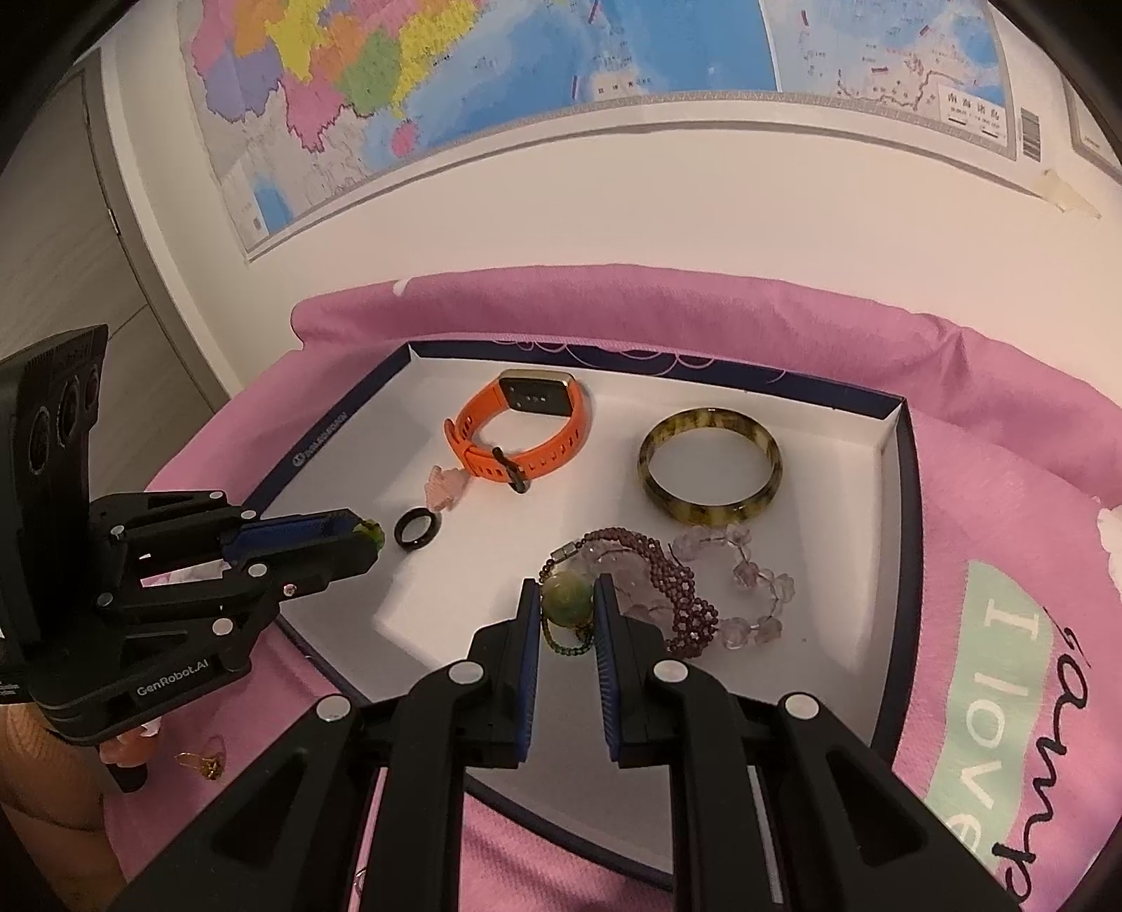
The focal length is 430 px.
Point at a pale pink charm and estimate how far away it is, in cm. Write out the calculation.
Location: (446, 490)
Opposite edges: (436, 511), (453, 468)
Size in pixels = sqrt((453 - 436)^2 + (511 - 468)^2) = 46 px
Real size ≈ 2.3 cm
Depth = focal length * real size / size in pixels = 430 * 2.3 / 46 = 21.5 cm
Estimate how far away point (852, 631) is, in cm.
11.6
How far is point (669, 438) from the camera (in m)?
0.192
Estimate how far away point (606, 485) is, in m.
0.184
